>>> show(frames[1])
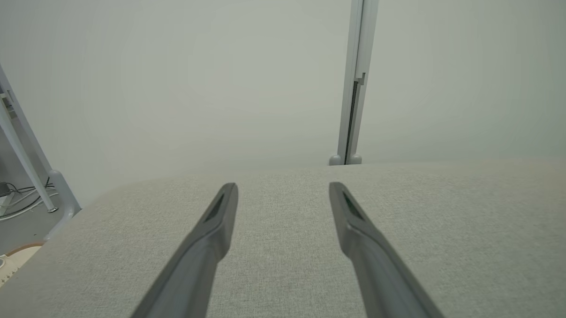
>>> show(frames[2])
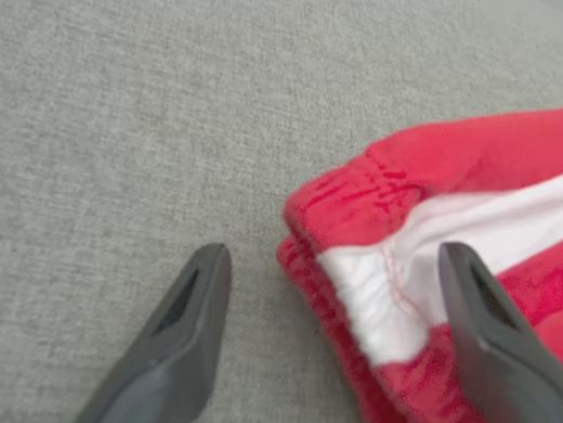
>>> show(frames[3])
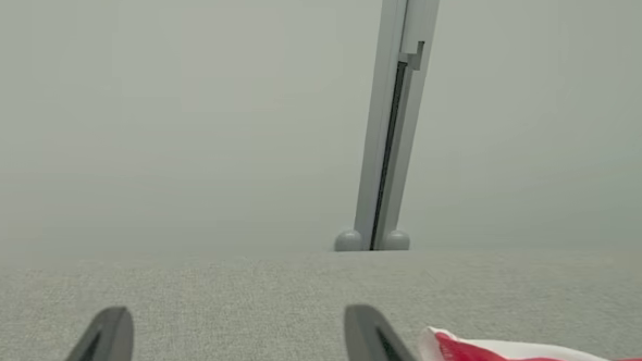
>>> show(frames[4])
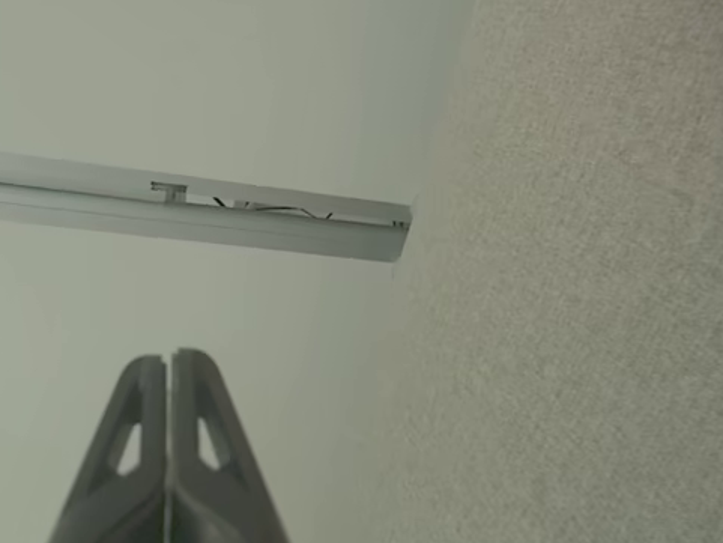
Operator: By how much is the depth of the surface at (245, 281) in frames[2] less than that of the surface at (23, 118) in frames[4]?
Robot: 21.3 in
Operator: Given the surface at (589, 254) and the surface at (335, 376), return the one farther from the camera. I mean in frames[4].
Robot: the surface at (335, 376)
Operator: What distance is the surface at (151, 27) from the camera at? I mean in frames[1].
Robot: 24.4 in
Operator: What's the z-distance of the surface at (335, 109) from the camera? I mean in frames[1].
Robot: 29.2 in
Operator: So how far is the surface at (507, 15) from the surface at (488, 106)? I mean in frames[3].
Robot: 4.5 in
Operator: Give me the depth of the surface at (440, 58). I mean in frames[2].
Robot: 8.5 in
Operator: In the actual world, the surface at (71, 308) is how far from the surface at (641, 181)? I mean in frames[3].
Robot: 33.9 in
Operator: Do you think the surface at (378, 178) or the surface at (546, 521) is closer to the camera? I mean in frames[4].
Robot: the surface at (546, 521)
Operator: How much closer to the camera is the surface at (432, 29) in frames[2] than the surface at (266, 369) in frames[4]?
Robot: 24.1 in
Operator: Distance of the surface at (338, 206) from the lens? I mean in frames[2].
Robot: 3.8 in
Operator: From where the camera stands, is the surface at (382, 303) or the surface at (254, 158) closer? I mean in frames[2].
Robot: the surface at (382, 303)
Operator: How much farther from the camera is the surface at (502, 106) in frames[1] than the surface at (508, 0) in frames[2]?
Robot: 17.5 in
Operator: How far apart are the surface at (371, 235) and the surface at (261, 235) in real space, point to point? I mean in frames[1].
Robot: 9.0 in
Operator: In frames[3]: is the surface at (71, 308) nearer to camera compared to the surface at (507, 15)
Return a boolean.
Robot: true
